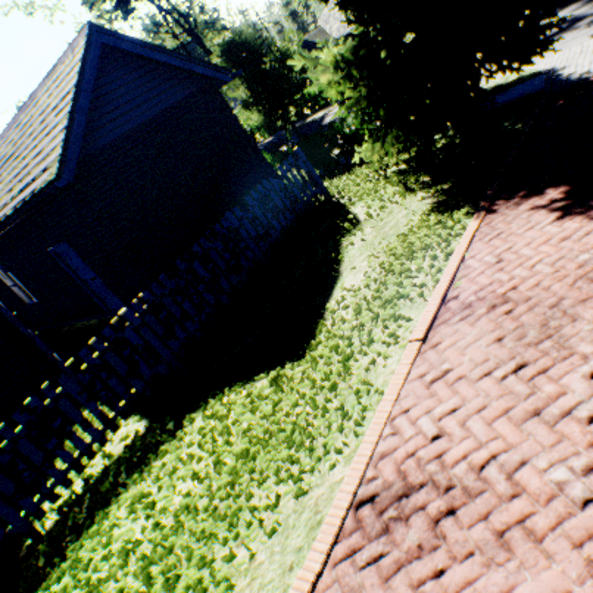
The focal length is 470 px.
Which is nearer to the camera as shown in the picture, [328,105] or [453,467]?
[453,467]

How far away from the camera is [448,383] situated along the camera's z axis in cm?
464

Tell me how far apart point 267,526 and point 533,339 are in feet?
9.86

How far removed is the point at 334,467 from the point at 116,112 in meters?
9.69

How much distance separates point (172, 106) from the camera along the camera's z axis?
11877 mm

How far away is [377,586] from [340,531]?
59cm

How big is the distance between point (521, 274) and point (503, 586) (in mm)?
3377

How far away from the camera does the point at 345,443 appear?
483cm

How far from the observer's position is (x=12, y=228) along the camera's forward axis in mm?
13113

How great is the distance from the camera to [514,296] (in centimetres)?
511

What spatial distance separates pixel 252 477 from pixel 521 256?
13.2ft

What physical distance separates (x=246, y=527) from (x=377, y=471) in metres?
1.31

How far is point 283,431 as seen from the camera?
5611 mm

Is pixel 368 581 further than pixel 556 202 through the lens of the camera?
No

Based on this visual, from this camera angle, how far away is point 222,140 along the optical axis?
12809 mm

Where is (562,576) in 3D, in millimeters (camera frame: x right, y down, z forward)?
(1580, 1614, 2876)

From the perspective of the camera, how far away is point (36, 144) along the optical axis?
11.4m

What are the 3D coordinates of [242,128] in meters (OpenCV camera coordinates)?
(-1.53, -4.92, 13.29)

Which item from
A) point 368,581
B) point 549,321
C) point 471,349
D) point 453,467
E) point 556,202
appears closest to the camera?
point 368,581

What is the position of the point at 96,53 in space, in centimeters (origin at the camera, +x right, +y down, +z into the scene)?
(-435, -537, 1014)

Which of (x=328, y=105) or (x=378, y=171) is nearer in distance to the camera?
(x=378, y=171)

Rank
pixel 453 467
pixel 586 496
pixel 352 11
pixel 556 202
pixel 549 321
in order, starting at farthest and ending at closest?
1. pixel 352 11
2. pixel 556 202
3. pixel 549 321
4. pixel 453 467
5. pixel 586 496

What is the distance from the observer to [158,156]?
11501mm
